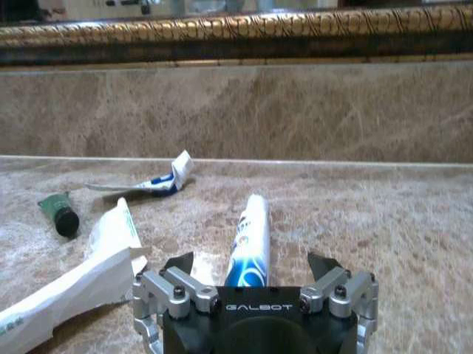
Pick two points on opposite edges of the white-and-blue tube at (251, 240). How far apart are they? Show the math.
Real span ≈ 3.4 cm
Edge pixels: (233, 240), (269, 241)
Span in pixels = √((269 - 233)² + (241 - 240)²) = 36 px
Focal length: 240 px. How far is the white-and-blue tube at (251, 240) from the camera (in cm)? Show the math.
Distance = focal length · real span / span in pixels = 240 · 3.4 / 36 = 22.7 cm
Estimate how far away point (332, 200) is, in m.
0.328
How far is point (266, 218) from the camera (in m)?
0.260
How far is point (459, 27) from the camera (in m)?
0.322
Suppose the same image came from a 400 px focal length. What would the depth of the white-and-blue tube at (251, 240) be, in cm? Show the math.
Distance = focal length · real span / span in pixels = 400 · 3.4 / 36 = 37.8 cm
